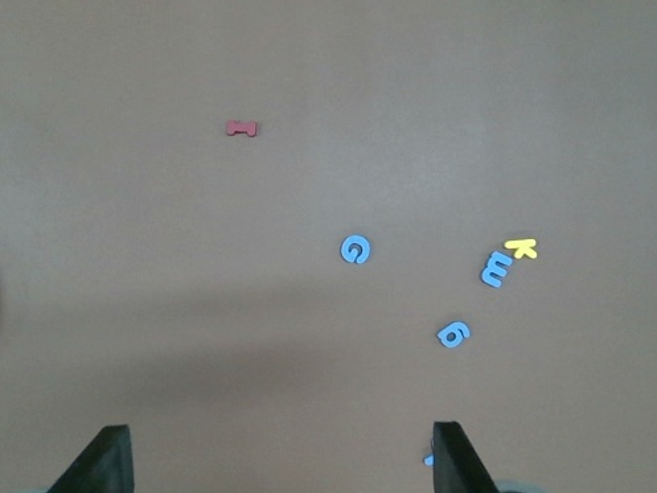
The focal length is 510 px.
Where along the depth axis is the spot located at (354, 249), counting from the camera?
578 mm

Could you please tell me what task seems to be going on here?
Picking up small foam-like letters

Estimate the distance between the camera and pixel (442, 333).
579 mm

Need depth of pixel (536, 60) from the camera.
566 mm

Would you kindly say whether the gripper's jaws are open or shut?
Open

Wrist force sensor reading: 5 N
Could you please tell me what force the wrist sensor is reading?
The wrist force sensor is reading 5 N.

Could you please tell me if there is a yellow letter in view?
Yes, there is a yellow letter in view.

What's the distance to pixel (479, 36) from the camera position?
565 mm

